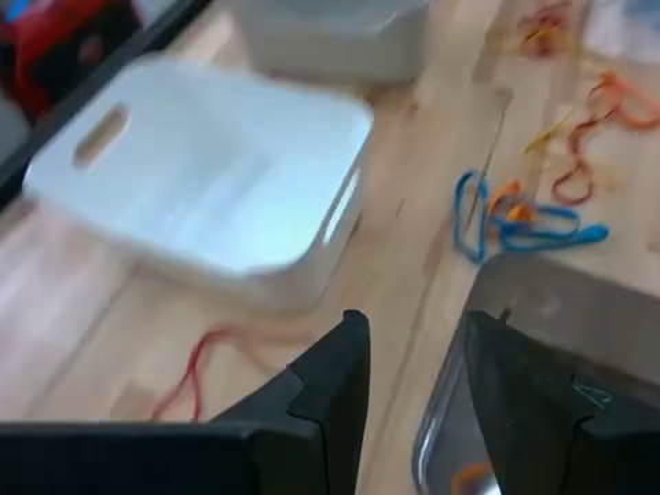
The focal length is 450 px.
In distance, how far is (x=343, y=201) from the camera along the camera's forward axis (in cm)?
28.9

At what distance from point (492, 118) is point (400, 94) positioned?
0.091 metres

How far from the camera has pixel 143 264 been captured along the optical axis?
1.152 ft

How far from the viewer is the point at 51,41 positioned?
146.0 centimetres

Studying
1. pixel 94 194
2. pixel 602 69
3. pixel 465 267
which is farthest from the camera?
pixel 602 69

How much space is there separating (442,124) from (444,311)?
0.604 ft

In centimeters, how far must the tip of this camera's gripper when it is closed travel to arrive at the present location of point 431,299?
20.9

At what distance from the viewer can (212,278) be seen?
0.999 ft

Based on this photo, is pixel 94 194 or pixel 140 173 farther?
pixel 140 173

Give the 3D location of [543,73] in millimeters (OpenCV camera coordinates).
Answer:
(212, -173, 422)

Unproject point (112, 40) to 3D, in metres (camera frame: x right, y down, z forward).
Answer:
(-0.748, -0.717, 1.626)

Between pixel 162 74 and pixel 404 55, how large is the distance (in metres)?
0.205

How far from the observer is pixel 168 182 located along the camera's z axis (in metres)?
0.387

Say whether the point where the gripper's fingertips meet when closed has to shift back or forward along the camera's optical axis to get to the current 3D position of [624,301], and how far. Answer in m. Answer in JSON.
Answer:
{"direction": "forward", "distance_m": 0.112}

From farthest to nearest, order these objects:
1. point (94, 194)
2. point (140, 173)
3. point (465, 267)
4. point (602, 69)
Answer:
point (602, 69) → point (140, 173) → point (94, 194) → point (465, 267)

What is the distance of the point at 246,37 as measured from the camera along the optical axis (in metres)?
0.431

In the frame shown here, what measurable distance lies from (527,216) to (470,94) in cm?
15.0

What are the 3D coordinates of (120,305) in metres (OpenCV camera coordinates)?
(-0.149, 0.042, 0.336)

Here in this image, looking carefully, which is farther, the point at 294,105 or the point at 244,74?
the point at 244,74

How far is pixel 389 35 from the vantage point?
382 mm

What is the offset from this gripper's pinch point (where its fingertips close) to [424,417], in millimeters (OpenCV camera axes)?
(36, 85, 161)

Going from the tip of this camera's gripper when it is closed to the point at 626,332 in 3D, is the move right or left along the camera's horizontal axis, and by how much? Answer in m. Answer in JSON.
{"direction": "right", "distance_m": 0.150}

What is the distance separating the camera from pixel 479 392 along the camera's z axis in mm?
90

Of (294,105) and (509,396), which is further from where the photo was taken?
(294,105)

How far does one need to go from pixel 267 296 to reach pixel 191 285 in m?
0.076

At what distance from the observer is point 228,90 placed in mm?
343

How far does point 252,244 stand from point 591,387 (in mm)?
300
